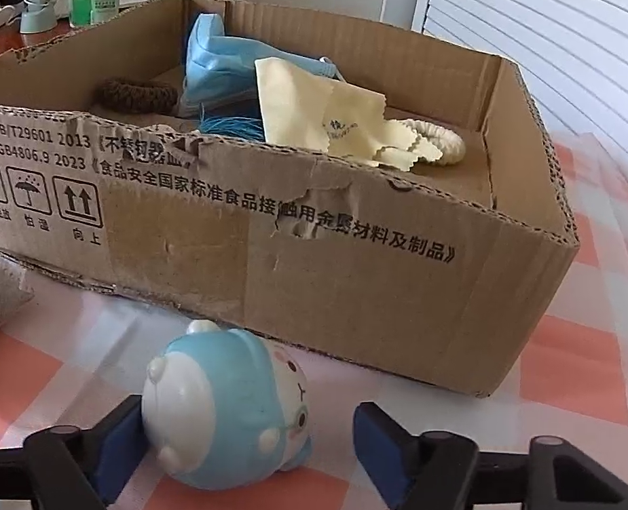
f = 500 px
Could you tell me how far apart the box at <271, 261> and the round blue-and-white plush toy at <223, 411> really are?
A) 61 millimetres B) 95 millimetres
A
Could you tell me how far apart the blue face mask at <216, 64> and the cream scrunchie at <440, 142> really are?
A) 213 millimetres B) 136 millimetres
B
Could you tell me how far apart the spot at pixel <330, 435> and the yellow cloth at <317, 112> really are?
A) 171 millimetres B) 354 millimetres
A
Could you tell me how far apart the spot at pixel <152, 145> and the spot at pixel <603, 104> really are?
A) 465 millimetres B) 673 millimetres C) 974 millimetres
A
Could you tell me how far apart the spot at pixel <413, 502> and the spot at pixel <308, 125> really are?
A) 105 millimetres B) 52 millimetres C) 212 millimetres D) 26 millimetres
C
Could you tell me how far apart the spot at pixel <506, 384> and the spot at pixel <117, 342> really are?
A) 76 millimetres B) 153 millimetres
B
